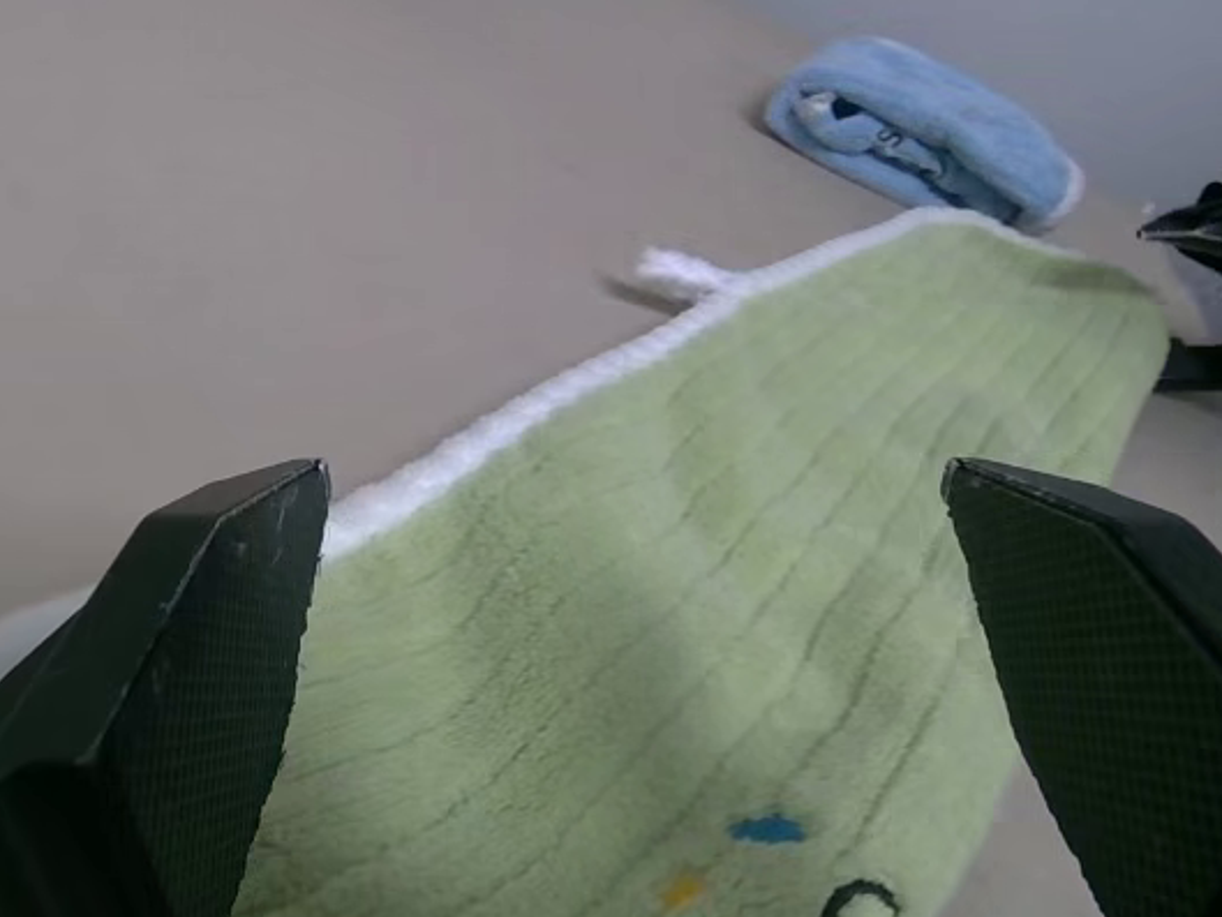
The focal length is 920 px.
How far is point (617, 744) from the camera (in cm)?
15.0
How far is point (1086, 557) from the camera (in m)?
0.076
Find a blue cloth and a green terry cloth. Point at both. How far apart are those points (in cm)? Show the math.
Blue cloth: at (869, 109), depth ≈ 48.7 cm
Green terry cloth: at (650, 703), depth ≈ 15.9 cm
Difference across the image ≈ 26.6 cm
Depth difference = 48.7 - 15.9 = 32.8 cm
Total distance = sqrt(difference across the image^2 + depth difference^2) = sqrt(26.6^2 + 32.8^2) = 42.2 cm
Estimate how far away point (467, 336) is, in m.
0.232
